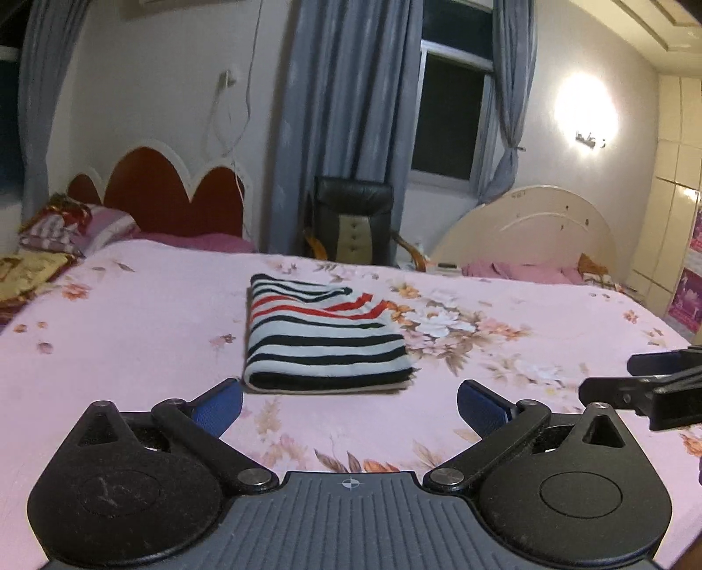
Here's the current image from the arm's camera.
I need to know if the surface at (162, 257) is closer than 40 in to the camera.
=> yes
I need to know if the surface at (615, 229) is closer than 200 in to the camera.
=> yes
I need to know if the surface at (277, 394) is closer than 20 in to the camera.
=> yes
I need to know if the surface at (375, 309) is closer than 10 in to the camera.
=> no
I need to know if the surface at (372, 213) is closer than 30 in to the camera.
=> no
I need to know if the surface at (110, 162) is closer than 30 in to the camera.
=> no
